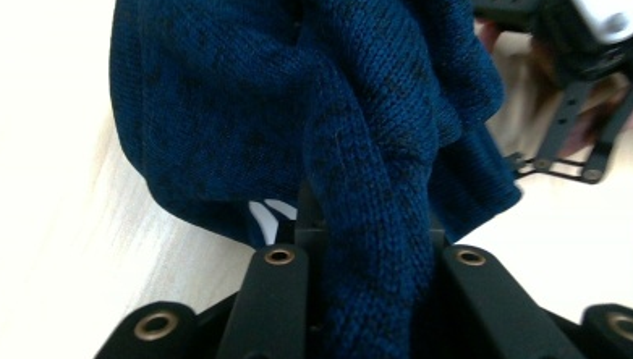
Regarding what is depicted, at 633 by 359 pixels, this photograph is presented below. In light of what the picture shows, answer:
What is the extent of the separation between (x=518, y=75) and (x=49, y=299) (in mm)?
326

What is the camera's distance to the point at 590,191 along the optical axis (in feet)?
0.783

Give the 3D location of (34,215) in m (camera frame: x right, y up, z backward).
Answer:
(-0.154, -0.020, -0.193)

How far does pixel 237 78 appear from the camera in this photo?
3.68 inches

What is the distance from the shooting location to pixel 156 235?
19.8 cm

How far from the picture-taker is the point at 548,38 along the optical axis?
184mm

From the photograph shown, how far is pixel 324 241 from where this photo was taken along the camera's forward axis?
8.5cm

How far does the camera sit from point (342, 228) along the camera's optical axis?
0.249 feet

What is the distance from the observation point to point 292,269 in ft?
0.234

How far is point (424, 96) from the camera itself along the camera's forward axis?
8.5cm

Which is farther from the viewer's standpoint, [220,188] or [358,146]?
[220,188]

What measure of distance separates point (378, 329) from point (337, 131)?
0.139ft

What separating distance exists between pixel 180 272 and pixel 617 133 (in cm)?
23.7

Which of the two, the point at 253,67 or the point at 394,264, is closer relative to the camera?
the point at 394,264

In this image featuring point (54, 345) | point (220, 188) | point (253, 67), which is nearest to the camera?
point (253, 67)

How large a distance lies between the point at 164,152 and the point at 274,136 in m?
0.046

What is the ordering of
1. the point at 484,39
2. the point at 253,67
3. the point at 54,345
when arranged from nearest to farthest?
the point at 253,67, the point at 54,345, the point at 484,39

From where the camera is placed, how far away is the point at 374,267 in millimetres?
70

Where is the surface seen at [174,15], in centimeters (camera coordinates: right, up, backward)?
(-3.8, 4.4, -9.4)

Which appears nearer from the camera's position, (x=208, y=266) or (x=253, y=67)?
(x=253, y=67)

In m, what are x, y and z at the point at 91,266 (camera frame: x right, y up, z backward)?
(-0.121, -0.047, -0.190)

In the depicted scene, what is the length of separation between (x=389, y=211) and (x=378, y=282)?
0.049 feet

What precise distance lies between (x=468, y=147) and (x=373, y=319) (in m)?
0.112
